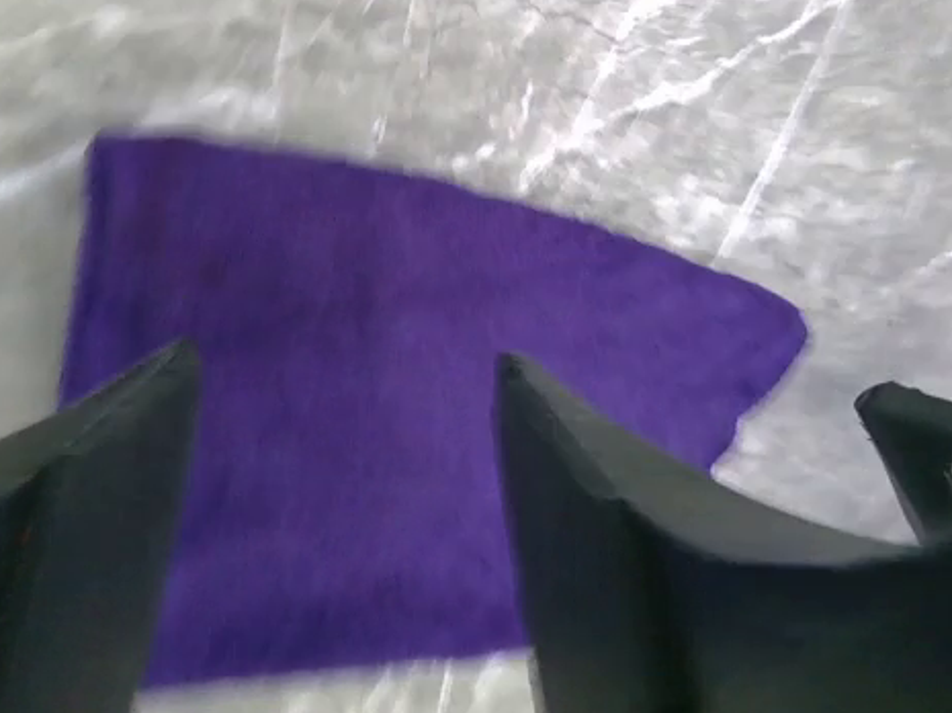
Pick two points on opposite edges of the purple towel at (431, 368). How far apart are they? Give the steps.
Physical size: about 16.7 cm
Edge pixels: (394, 660), (455, 187)
Apparent size = sqrt((455 - 394)^2 + (660 - 187)^2) = 477 px
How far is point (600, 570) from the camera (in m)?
0.085
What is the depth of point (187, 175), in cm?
21.0
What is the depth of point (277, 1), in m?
0.216
